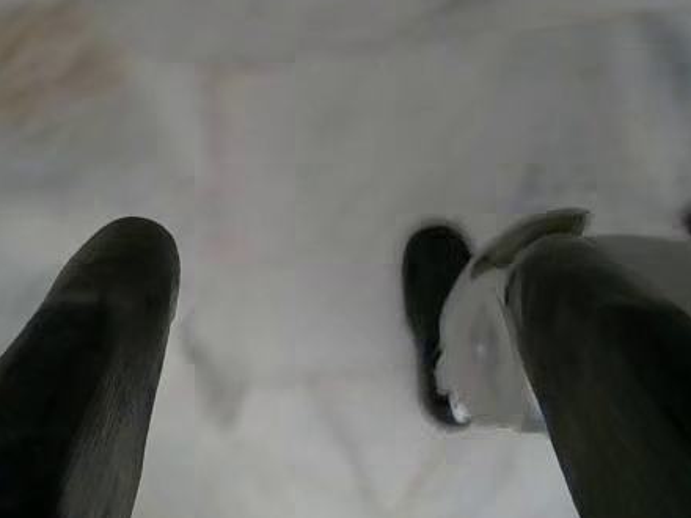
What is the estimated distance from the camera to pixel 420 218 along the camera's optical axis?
62.9 centimetres

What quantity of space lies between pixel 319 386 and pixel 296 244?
0.148 meters

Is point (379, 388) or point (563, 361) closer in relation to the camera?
point (563, 361)

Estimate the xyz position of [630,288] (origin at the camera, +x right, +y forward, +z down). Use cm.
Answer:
(3.5, 8.1, 0.4)

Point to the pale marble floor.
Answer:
[311,49]

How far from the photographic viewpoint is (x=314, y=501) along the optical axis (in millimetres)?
673

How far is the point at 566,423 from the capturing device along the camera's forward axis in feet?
0.293

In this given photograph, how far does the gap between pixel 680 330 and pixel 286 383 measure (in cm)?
59.9

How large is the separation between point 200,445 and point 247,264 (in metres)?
0.198

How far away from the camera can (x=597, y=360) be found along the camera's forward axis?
7.8cm

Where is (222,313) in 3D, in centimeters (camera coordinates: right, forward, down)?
(-12.5, 64.1, 5.5)

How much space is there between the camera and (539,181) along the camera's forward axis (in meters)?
0.628

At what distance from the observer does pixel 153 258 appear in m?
0.093

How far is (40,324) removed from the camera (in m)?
0.067

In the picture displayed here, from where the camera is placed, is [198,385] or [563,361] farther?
[198,385]

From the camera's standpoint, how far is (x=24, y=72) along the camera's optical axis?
62.6 cm

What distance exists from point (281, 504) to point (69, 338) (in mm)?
659
